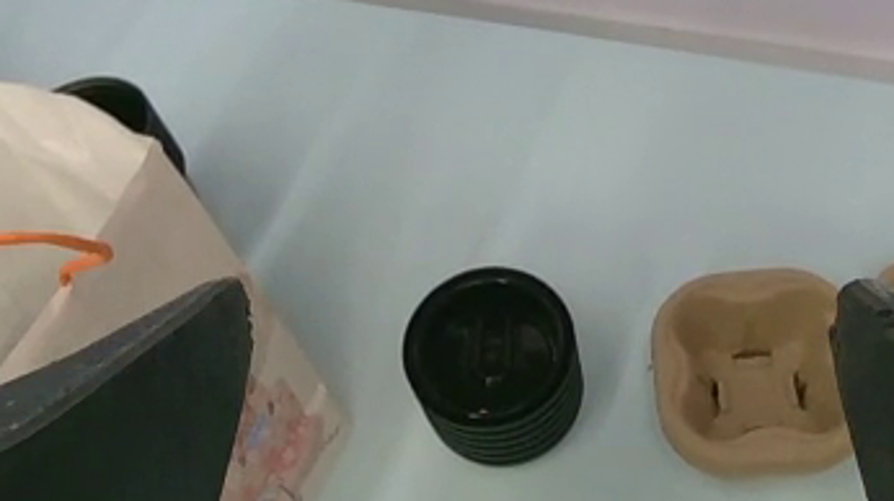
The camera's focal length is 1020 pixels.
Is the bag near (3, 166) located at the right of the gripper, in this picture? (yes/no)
No

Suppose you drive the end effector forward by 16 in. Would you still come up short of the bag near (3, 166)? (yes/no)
No

